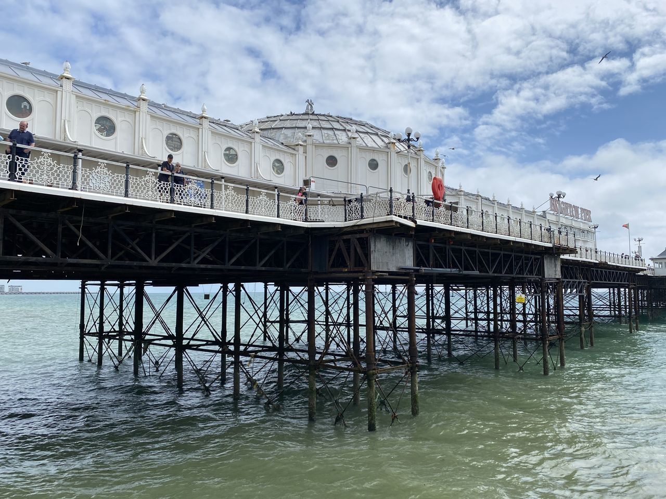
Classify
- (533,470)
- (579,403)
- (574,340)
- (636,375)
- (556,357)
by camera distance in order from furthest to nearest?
(574,340) > (556,357) > (636,375) > (579,403) > (533,470)

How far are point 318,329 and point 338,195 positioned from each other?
1319 inches

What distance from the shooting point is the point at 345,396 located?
23766 millimetres

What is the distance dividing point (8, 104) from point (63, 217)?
26.6 ft

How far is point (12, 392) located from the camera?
2628 centimetres

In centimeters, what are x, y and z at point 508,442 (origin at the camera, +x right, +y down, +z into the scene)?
(609, 672, 1686)

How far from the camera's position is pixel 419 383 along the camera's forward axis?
1054 inches

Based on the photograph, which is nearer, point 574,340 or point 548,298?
point 548,298

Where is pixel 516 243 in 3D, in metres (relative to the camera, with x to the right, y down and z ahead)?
(10.27, -0.33, 27.06)

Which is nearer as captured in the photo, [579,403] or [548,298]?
[579,403]

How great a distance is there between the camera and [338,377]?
1121 inches

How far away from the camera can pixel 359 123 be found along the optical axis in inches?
1559

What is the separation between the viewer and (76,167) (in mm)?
13758

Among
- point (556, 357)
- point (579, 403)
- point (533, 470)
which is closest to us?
point (533, 470)

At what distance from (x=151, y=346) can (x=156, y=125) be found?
28204 mm

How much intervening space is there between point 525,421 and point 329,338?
9141mm

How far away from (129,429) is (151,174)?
1032cm

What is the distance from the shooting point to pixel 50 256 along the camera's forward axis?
14.8 meters

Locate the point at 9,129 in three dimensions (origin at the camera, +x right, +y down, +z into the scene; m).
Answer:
(-12.65, -4.70, 18.92)

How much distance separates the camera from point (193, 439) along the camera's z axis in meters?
17.7

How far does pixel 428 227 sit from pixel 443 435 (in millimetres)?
8309

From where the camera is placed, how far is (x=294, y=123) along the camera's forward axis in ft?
123

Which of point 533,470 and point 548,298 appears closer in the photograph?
point 533,470
